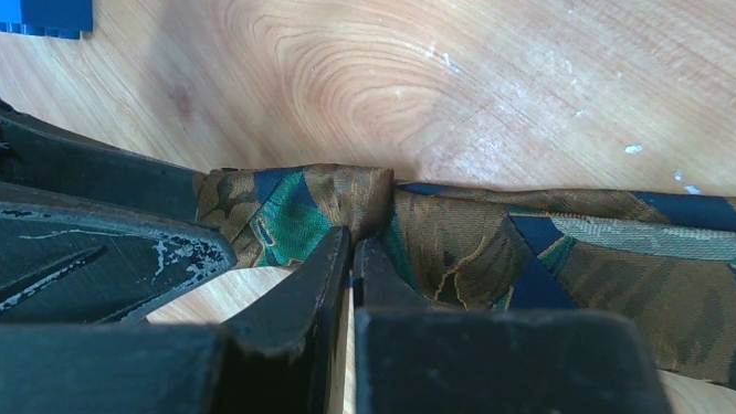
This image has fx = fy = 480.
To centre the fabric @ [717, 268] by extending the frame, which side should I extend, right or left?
right
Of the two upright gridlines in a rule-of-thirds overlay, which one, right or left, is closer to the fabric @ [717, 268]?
right
